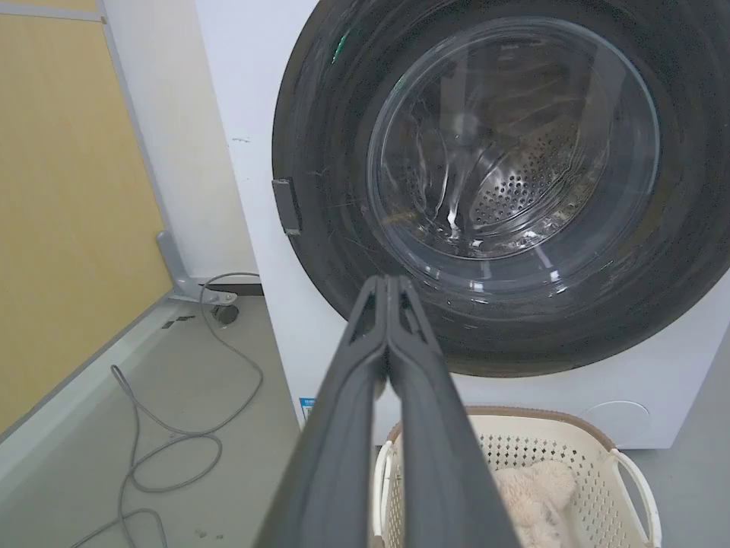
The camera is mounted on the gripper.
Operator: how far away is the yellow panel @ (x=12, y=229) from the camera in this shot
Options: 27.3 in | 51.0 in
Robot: 27.3 in
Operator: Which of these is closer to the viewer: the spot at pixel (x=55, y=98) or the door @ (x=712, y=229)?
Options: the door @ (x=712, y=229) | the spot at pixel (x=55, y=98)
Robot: the door @ (x=712, y=229)
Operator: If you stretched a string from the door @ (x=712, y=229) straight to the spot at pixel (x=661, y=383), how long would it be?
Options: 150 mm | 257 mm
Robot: 257 mm
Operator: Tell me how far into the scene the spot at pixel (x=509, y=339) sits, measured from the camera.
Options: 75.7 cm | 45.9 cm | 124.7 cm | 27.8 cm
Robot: 45.9 cm
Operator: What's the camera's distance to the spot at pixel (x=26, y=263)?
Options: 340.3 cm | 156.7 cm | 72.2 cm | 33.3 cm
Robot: 72.2 cm
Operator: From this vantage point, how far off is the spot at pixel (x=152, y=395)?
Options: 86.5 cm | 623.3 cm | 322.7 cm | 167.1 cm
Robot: 86.5 cm
